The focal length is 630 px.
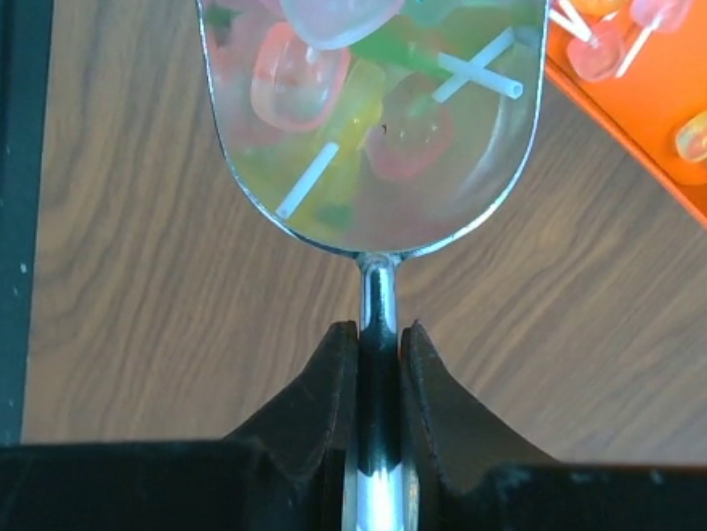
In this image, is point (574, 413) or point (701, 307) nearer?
point (701, 307)

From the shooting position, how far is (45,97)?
234 mm

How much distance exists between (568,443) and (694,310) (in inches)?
6.20

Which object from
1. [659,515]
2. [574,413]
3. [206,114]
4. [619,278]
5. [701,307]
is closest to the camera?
[659,515]

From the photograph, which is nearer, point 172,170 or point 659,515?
point 659,515

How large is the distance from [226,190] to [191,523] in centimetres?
25.0

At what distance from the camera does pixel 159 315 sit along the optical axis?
323 millimetres

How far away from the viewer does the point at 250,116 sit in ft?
0.349

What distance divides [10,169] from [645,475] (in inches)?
10.91

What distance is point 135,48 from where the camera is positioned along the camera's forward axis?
0.737 feet

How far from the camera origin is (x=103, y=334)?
32.7 centimetres

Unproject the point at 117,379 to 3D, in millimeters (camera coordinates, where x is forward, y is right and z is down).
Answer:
(355, -130, 63)

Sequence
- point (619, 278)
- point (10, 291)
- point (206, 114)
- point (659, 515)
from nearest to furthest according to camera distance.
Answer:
point (659, 515) < point (206, 114) < point (10, 291) < point (619, 278)

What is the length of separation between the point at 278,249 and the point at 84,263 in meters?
0.088

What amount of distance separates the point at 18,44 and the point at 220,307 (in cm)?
15.0

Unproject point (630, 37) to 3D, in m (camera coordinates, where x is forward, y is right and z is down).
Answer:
(0.232, 0.105, -0.087)

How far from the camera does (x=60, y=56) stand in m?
0.223

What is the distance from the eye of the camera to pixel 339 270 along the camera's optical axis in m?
0.315

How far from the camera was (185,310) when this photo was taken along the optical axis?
0.323 m

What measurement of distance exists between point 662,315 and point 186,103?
0.302m

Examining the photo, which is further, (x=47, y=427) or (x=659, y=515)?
(x=47, y=427)

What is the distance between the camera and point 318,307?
13.13 inches

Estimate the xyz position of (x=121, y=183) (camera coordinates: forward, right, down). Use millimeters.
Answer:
(264, -96, -34)
